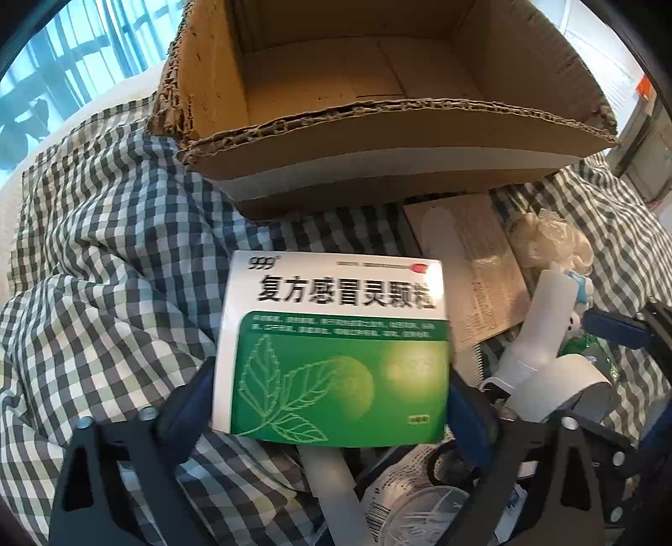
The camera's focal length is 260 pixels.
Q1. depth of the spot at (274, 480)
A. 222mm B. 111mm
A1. B.

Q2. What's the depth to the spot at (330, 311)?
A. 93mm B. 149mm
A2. A.

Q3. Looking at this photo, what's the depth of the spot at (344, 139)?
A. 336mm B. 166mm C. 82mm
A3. C.

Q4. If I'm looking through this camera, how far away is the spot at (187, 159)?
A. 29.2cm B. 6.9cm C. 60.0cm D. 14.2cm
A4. B.

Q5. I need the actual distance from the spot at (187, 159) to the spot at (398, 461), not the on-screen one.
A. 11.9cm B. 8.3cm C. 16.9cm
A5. C.

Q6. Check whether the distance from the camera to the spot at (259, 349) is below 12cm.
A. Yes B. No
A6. A.

